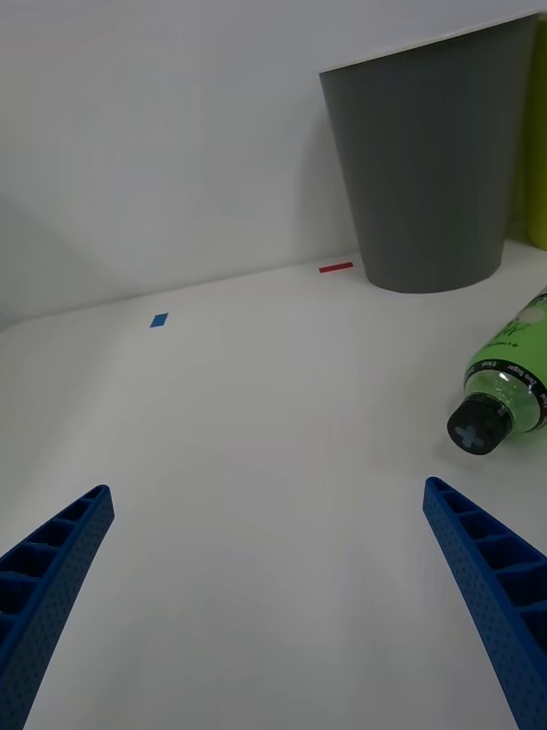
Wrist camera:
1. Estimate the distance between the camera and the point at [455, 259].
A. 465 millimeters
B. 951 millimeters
A.
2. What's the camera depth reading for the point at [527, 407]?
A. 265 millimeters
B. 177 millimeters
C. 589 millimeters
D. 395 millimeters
A.
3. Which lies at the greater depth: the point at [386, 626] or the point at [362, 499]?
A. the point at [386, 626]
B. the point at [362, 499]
B.
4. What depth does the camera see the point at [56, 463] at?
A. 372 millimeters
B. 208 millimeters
A.
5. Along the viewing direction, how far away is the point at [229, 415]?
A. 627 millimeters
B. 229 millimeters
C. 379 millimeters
C.
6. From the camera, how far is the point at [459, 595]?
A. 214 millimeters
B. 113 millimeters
A.
